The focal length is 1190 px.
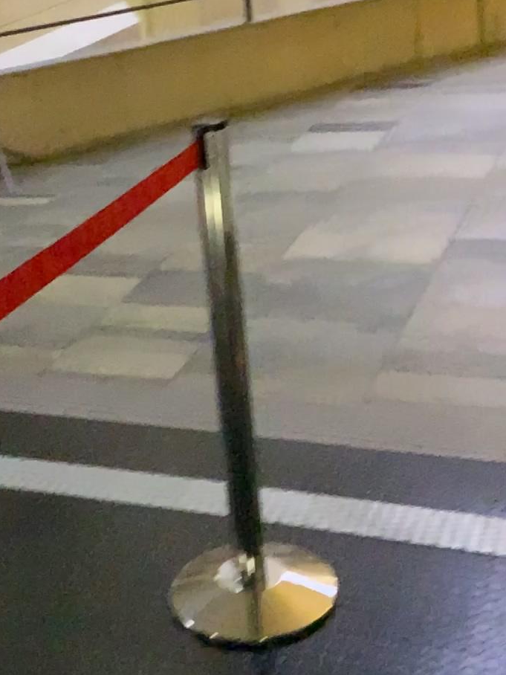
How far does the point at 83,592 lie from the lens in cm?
259

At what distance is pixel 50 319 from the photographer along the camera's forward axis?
4.20 metres

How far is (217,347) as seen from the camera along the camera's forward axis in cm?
230

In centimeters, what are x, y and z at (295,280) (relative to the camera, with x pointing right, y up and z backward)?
(15, 20, -428)

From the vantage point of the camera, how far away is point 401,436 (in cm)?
320

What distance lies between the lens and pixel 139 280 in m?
4.48

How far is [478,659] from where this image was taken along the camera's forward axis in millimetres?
2310

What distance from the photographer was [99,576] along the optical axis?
8.69 ft

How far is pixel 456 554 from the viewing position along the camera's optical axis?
2.65 meters

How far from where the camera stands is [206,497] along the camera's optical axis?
9.83 feet
